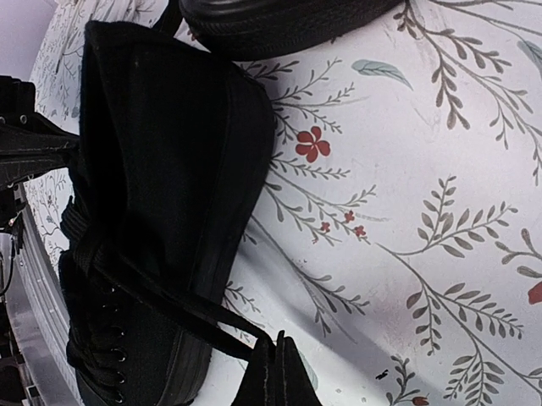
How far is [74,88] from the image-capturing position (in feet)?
0.800

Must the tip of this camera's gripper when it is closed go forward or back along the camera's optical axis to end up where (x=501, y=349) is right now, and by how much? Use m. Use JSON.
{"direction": "back", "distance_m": 0.024}

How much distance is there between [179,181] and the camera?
0.087 meters

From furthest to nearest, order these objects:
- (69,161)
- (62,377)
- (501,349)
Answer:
1. (62,377)
2. (69,161)
3. (501,349)

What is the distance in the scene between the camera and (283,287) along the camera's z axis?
114 mm

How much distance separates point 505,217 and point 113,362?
17.4 cm

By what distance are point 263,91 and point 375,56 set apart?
4.6 cm

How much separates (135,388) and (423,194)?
15.8 cm

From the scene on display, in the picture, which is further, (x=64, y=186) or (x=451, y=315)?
(x=64, y=186)

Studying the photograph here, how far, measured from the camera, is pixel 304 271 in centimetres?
11.0

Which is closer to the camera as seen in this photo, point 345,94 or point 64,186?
point 345,94

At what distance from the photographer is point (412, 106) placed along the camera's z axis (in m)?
0.090

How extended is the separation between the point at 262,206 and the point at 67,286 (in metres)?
0.090

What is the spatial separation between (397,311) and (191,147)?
8.9 cm

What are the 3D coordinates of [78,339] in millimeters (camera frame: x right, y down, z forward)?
(-95, 67, 107)

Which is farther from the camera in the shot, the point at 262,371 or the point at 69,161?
the point at 69,161

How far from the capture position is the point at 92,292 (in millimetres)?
96

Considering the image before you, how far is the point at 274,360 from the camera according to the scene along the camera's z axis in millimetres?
79

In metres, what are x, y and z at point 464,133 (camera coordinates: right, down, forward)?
(0.065, -0.023, 0.080)

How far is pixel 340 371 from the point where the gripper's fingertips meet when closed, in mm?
31

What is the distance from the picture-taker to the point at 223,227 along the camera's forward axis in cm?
10.6

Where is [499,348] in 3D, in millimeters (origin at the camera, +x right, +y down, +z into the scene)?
(80, 52, 70)

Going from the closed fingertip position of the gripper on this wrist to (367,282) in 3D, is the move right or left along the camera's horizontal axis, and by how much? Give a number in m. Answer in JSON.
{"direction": "right", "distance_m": 0.033}

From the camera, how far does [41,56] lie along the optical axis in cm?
38.0

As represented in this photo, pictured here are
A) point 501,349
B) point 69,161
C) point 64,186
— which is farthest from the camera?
point 64,186

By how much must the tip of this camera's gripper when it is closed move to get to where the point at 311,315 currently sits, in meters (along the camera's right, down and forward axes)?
(0.014, -0.007, 0.014)
